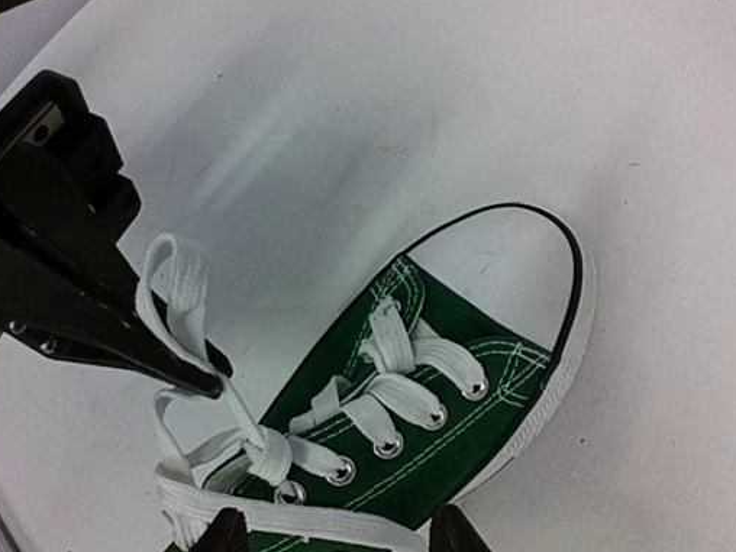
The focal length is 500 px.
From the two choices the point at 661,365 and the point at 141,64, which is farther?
the point at 141,64

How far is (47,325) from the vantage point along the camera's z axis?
108 millimetres

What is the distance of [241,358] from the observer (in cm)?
23.5

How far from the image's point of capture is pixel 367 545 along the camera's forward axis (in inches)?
5.74

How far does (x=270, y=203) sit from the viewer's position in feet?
0.886

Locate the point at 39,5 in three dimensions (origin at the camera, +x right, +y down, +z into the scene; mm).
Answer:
(-392, -330, 450)

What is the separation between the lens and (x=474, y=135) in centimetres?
25.6

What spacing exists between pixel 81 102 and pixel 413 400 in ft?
0.478

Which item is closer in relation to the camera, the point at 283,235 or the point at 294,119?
the point at 283,235

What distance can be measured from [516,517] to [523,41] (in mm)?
263

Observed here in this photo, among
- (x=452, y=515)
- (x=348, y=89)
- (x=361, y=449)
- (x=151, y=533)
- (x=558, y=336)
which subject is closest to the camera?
(x=452, y=515)

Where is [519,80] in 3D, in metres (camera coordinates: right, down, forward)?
(0.088, -0.112, 0.264)

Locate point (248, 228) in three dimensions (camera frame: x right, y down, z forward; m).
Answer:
(-0.065, -0.026, 0.267)

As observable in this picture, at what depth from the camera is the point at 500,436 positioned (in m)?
0.163

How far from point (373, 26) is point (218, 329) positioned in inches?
8.88

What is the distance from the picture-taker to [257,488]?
0.140 meters

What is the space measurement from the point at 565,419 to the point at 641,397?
0.112 feet

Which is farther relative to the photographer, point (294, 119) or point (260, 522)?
point (294, 119)

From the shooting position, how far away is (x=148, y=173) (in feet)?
1.016

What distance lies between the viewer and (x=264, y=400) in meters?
0.224

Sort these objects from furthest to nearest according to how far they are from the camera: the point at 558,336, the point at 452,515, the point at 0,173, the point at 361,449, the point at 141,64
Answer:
the point at 141,64 > the point at 558,336 > the point at 361,449 > the point at 0,173 > the point at 452,515

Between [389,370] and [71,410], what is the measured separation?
0.205 metres

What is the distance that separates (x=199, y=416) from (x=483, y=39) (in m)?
0.272
